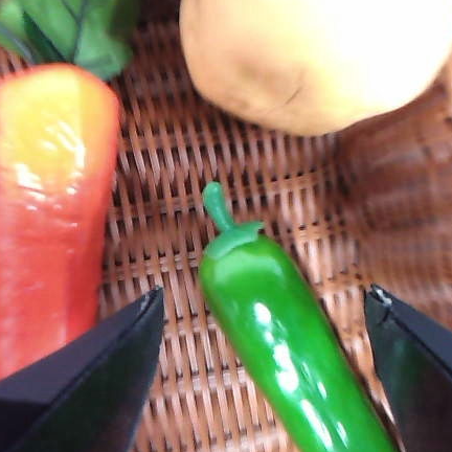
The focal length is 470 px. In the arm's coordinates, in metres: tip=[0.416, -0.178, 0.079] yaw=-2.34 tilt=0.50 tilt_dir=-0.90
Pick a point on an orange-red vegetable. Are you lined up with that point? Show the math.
Orange-red vegetable: at (44, 206)
Going straight down, the gripper lands at: (264, 313)
Gap right in the picture ≈ -0.066 m
Gap up in the picture ≈ 0.032 m
Picture right, in the arm's axes = (cos(yaw), sin(yaw)) = (cos(-2.34), sin(-2.34)) = (-0.696, -0.718)
Picture up, in the arm's axes = (-sin(yaw), cos(yaw)) = (0.718, -0.696)
Move = gap right × picture right + gap up × picture up = -0.066 × (-0.696, -0.718) + 0.032 × (0.718, -0.696) = (0.069, 0.025) m
Goal = tip + move = (0.416, -0.178) + (0.069, 0.025) = (0.485, -0.153) m
Distance to move = √(0.069² + 0.025²) = 0.073 m
Lined up (within 0.02 m)? 0.073 ≥ 0.02, so no
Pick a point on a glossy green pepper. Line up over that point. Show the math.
Glossy green pepper: at (285, 342)
Going straight down, the gripper lands at: (264, 313)
Gap right in the picture ≈ 0.006 m
Gap up in the picture ≈ -0.009 m
Picture right, in the arm's axes = (cos(yaw), sin(yaw)) = (cos(-2.34), sin(-2.34)) = (-0.696, -0.718)
Picture up, in the arm's axes = (-sin(yaw), cos(yaw)) = (0.718, -0.696)
Move = gap right × picture right + gap up × picture up = 0.006 × (-0.696, -0.718) + (-0.009) × (0.718, -0.696) = (-0.011, 0.002) m
Goal = tip + move = (0.416, -0.178) + (-0.011, 0.002) = (0.405, -0.176) m
Distance to move = √((-0.011)² + 0.002²) = 0.011 m
Lined up to begin with (within 0.02 m)? 0.011 < 0.02, so yes
